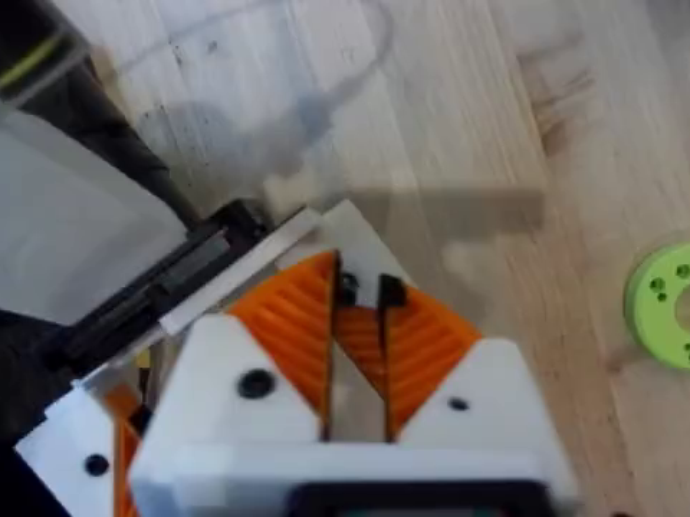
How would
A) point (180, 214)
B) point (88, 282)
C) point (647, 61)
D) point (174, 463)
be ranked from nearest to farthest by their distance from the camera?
point (174, 463), point (88, 282), point (180, 214), point (647, 61)

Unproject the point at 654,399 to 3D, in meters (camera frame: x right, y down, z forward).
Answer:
(0.224, 0.103, 0.380)

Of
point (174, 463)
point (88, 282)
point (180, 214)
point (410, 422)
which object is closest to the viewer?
point (174, 463)

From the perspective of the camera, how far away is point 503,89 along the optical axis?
1.183ft

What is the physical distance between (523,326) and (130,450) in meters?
0.272

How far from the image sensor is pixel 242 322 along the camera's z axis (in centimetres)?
16.4

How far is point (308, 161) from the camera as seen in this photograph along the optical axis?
0.374 m

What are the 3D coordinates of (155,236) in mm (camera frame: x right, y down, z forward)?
(-67, -8, 187)

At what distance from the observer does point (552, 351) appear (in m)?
0.380

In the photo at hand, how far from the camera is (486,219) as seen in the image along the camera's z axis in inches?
14.64

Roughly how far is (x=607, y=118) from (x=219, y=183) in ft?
0.903

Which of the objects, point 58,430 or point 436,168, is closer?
point 58,430

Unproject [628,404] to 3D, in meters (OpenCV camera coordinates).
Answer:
(0.206, 0.106, 0.381)

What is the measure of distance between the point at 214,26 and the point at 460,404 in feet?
1.073

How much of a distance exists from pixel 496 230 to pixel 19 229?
0.297 metres

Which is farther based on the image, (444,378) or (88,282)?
(88,282)

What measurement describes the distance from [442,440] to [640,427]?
33.3cm

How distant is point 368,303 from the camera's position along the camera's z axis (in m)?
0.211

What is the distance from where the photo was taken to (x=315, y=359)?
15.6 cm

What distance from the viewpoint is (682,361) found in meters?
0.355

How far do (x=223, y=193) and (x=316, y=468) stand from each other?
0.982 feet

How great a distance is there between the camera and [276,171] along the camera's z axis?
0.376 m

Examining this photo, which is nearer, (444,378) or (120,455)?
(444,378)
